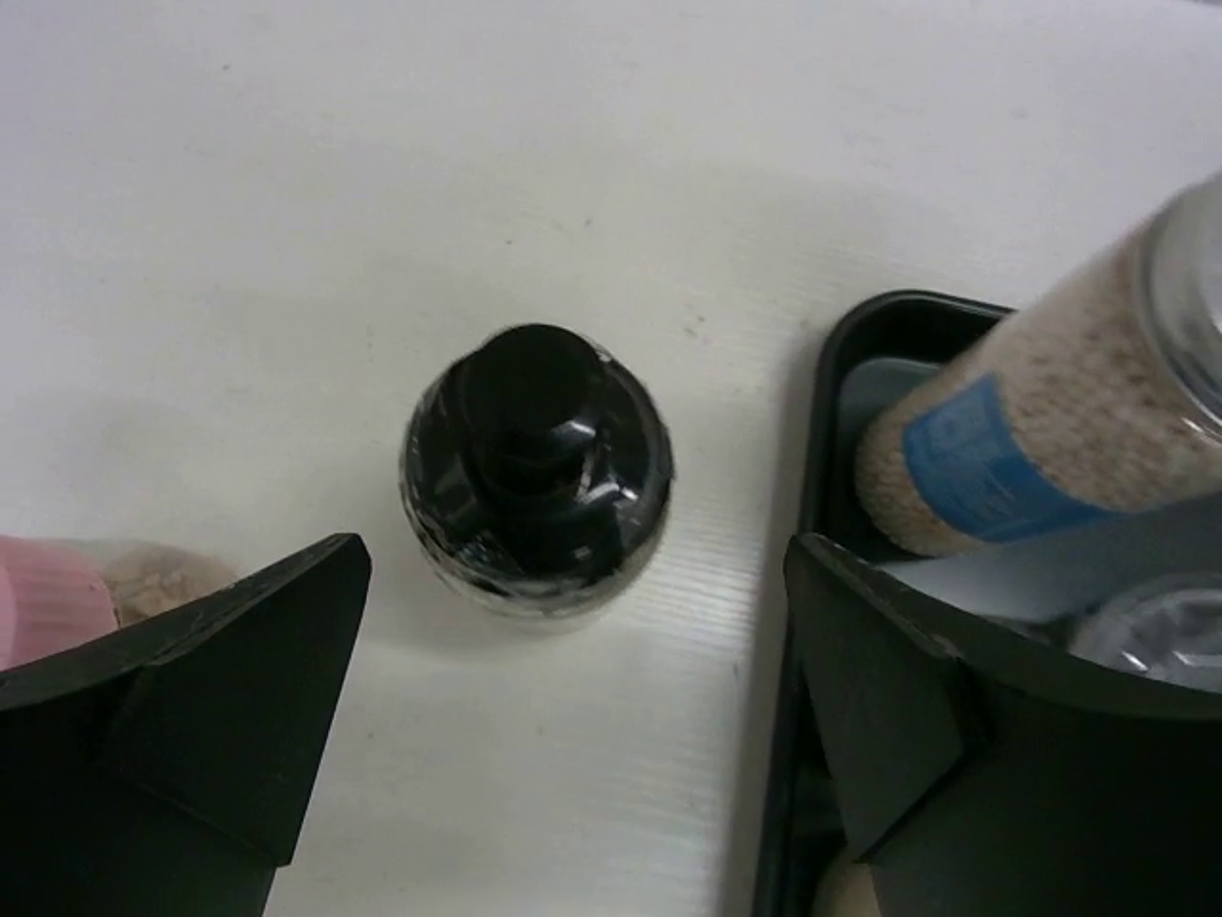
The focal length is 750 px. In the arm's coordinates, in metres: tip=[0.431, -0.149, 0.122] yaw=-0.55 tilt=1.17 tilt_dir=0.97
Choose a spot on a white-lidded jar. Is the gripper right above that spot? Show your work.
White-lidded jar: pixel (1079, 415)
Where the gripper would land: (573, 551)
Offset right in the picture ≈ 0.108 m
Offset up in the picture ≈ 0.029 m
Picture right, in the arm's axes = (cos(yaw), sin(yaw)) = (cos(-0.55), sin(-0.55)) = (0.853, -0.523)
Picture up, in the arm's axes = (-sin(yaw), cos(yaw)) = (0.523, 0.853)
Move = offset right * picture right + offset up * picture up = 0.108 * (0.853, -0.523) + 0.029 * (0.523, 0.853) = (0.107, -0.032) m
New position = tip + move = (0.431, -0.149) + (0.107, -0.032) = (0.538, -0.181) m
Distance to move = sqrt(0.107^2 + (-0.032)^2) = 0.112 m
Lined up (within 0.02 m)? 0.112 >= 0.02, so no
